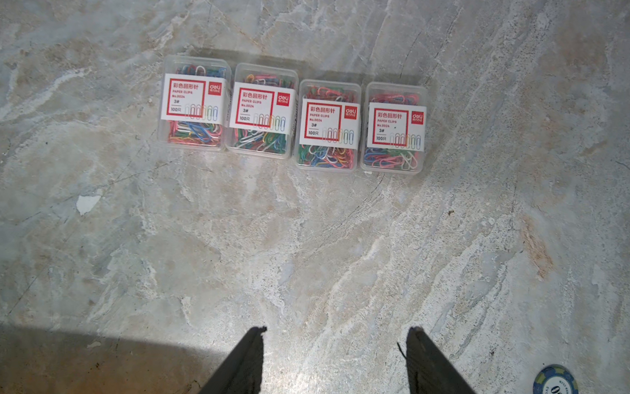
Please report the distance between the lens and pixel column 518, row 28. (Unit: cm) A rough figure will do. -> approx. 23 centimeters
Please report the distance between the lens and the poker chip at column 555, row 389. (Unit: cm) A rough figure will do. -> approx. 20 centimeters
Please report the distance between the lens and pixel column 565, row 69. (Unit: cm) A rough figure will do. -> approx. 23 centimeters
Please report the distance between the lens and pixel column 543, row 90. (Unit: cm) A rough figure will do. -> approx. 23 centimeters
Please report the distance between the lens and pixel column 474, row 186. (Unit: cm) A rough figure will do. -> approx. 22 centimeters
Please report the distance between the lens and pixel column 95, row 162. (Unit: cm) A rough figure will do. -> approx. 23 centimeters
